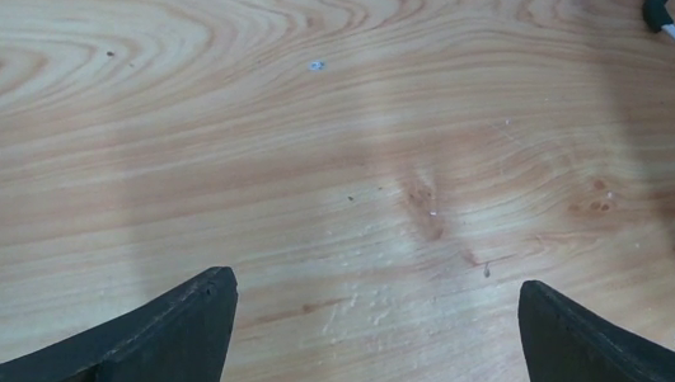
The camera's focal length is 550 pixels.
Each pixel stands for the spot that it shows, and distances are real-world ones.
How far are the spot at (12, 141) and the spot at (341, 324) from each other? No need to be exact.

about 6 in

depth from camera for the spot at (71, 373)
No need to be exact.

about 3 in

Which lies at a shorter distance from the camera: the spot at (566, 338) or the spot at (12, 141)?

the spot at (566, 338)

